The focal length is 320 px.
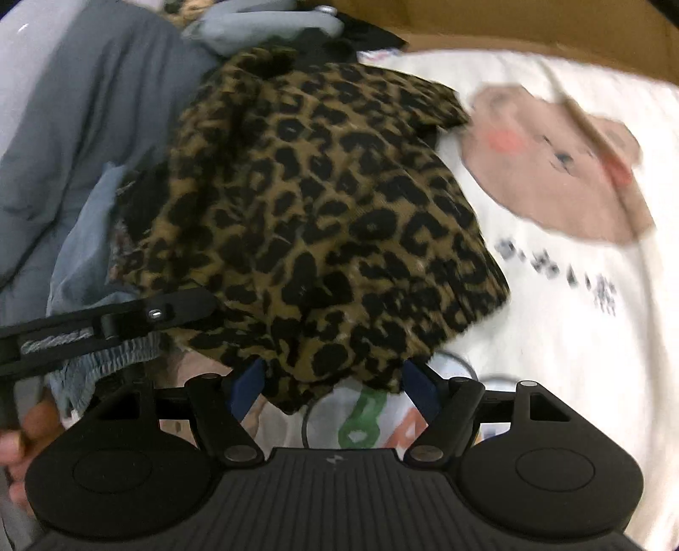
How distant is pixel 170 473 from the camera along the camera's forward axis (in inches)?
1.81

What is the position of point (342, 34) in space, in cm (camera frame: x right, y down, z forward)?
(0.7, -46.7, 43.7)

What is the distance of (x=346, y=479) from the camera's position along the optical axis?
5.1 cm

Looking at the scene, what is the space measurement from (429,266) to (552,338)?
97 mm

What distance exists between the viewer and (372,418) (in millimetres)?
194

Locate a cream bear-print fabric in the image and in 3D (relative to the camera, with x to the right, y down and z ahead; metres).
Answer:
[552,170], at (0.178, -0.099, 0.204)

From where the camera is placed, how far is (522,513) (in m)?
0.036

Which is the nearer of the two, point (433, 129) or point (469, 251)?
point (469, 251)

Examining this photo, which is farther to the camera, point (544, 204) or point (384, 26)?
point (384, 26)

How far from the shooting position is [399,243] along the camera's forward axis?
174 mm

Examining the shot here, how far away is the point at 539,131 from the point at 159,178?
1.432ft

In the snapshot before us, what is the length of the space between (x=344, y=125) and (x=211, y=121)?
0.340 ft

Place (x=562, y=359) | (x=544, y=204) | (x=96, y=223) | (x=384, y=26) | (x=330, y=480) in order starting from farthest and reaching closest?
(x=384, y=26) → (x=96, y=223) → (x=544, y=204) → (x=562, y=359) → (x=330, y=480)

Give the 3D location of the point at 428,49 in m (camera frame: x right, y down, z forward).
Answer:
(0.148, -0.390, 0.387)

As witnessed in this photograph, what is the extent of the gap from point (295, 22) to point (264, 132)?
37.2 centimetres

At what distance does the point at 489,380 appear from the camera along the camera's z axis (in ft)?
0.573

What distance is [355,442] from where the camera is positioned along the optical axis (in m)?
0.191

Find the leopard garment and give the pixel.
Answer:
[323,221]

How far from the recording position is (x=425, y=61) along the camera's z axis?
340 mm
